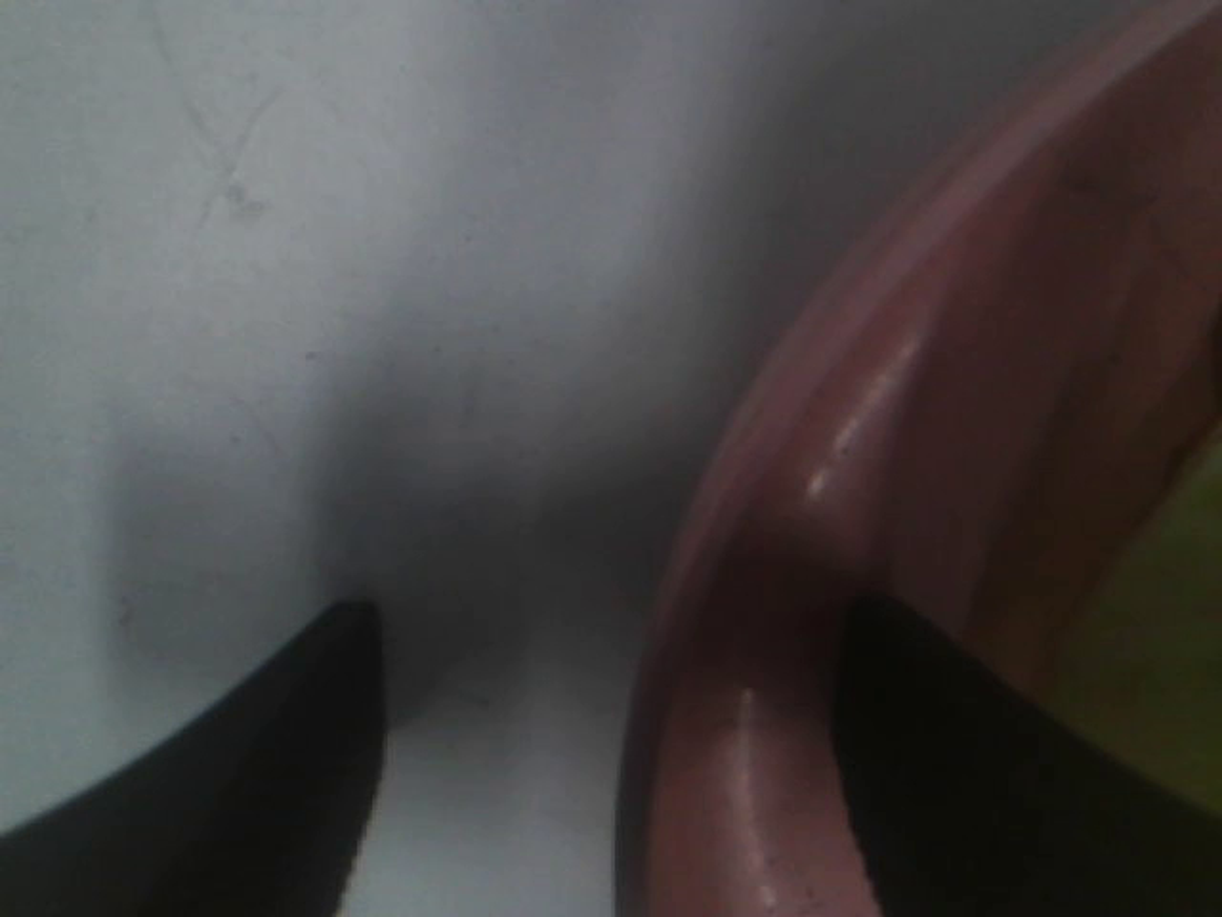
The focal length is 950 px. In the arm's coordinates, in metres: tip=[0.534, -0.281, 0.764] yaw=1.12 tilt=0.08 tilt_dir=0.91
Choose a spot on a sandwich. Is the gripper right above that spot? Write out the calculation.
Sandwich: pixel (1169, 652)
Spot straight below the gripper: (606, 635)
Gap right in the picture ≈ 0.060 m
Gap up in the picture ≈ 0.011 m
Picture right, in the arm's axes = (cos(yaw), sin(yaw)) = (cos(1.12), sin(1.12)) = (0.436, 0.900)
Picture up, in the arm's axes = (-sin(yaw), cos(yaw)) = (-0.900, 0.436)
Move = gap right × picture right + gap up × picture up = 0.060 × (0.436, 0.900) + 0.011 × (-0.900, 0.436) = (0.016, 0.059) m
Target = tip + move = (0.534, -0.281) + (0.016, 0.059) = (0.550, -0.222) m
Length of the move = √(0.016² + 0.059²) = 0.061 m
Lined up (within 0.02 m)? 0.061 ≥ 0.02, so no
